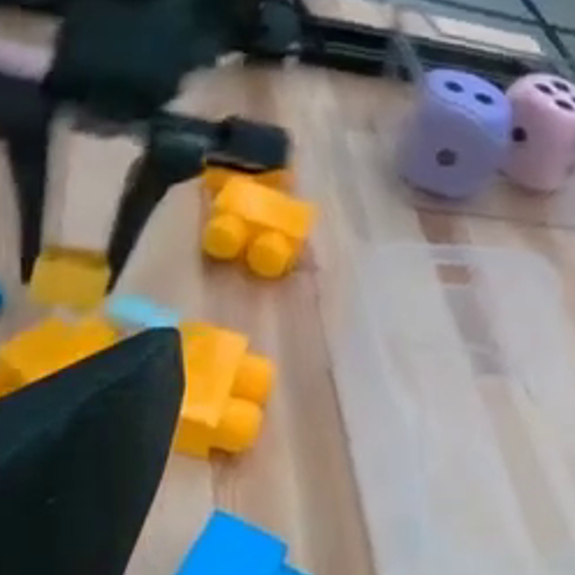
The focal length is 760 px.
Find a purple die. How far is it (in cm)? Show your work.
Position in the image: (455, 137)
Edges: (439, 192), (477, 78)
Size in pixels = sqrt((477 - 439)**2 + (192 - 78)**2) = 120 px
Actual size ~ 10.1 cm
Depth = focal length * actual size / size in pixels = 760 * 10.1 / 120 = 64.0 cm
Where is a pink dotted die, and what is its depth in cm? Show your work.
Position in the image: (559, 114)
Edges: (553, 189), (557, 78)
Size in pixels = sqrt((557 - 553)**2 + (189 - 78)**2) = 111 px
Actual size ~ 10.1 cm
Depth = focal length * actual size / size in pixels = 760 * 10.1 / 111 = 69.2 cm
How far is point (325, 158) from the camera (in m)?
0.638
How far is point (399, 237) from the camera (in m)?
0.593
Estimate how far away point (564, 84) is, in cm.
69.6
